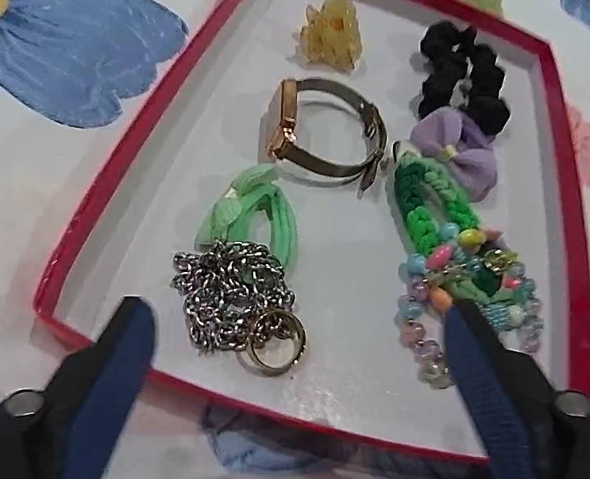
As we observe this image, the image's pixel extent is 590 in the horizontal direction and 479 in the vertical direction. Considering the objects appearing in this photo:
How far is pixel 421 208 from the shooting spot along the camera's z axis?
0.714ft

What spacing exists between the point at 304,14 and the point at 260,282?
7.40 inches

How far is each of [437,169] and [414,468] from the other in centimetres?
13.7

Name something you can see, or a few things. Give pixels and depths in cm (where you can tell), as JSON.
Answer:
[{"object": "shallow red tray", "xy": [568, 166], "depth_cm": 24.1}, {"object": "gold ring", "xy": [275, 348]}, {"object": "green braided band", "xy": [419, 202]}, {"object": "black scrunchie", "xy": [461, 74], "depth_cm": 26.8}, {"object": "purple bow tie", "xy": [453, 146]}, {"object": "watch", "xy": [326, 142], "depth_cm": 23.9}]

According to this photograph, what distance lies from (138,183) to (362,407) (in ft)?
0.415

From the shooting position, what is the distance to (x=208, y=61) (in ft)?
0.786

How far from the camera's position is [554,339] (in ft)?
0.669

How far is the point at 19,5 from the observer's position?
21.7 cm

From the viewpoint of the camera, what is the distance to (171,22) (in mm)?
245

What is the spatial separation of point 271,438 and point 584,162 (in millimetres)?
269

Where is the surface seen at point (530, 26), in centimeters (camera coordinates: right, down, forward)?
(19.4, -16.9, 33.9)

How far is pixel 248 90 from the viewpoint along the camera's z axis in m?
0.242

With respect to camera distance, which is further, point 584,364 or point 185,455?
point 584,364

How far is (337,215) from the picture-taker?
0.220 meters

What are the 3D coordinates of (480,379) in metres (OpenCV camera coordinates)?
(0.038, 0.030, 0.095)

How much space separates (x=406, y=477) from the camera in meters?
0.157

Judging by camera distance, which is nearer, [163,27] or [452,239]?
[452,239]

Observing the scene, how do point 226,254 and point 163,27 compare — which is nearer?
point 226,254
